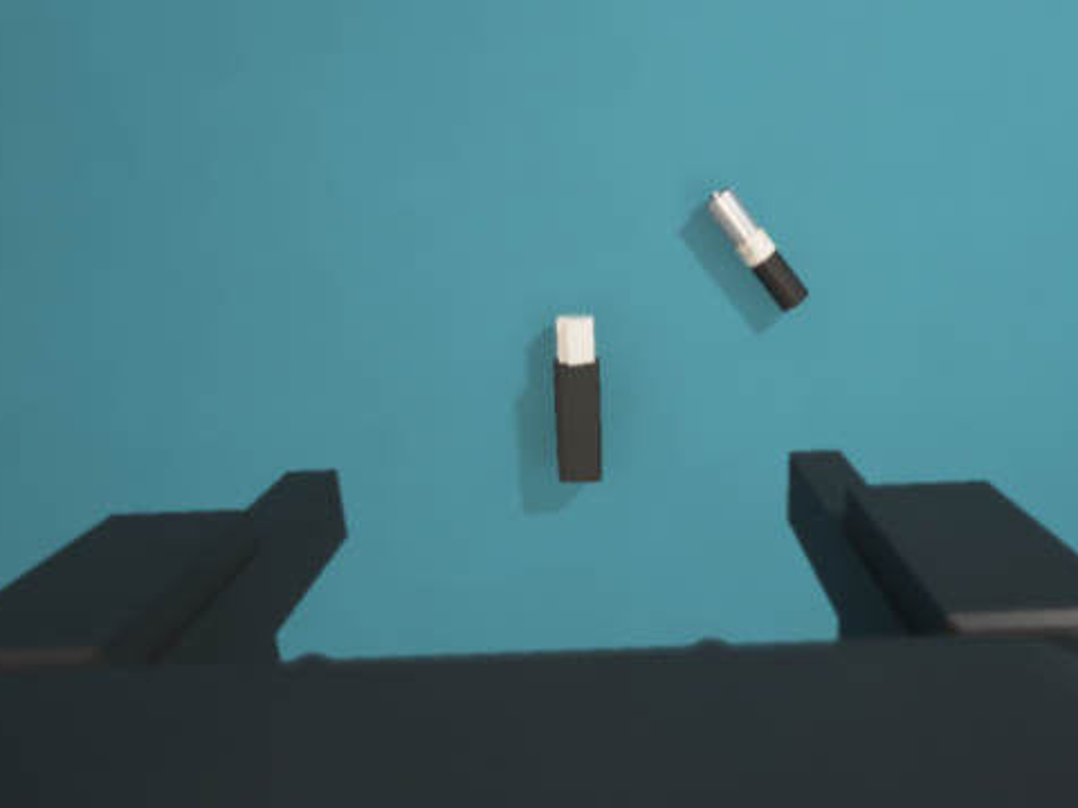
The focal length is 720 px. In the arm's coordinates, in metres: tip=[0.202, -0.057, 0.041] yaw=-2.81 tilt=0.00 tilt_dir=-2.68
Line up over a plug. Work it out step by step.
Plug: at (578, 402)
Going straight down, the gripper lands at: (585, 344)
Error right in the image ≈ -0.002 m
Error up in the image ≈ -0.019 m
Image right, in the arm's axes = (cos(yaw), sin(yaw)) = (cos(-2.81), sin(-2.81)) = (-0.946, -0.326)
Image up, in the arm's axes = (-sin(yaw), cos(yaw)) = (0.326, -0.946)
Move = error right · image right + error up · image up = -0.002 · (-0.946, -0.326) + (-0.019) · (0.326, -0.946) = (-0.004, 0.019) m
New position = tip + move = (0.202, -0.057) + (-0.004, 0.019) = (0.198, -0.038) m
Length of the move = √((-0.004)² + 0.019²) = 0.019 m
Lined up before the move (within 0.02 m)? 0.019 < 0.02, so yes
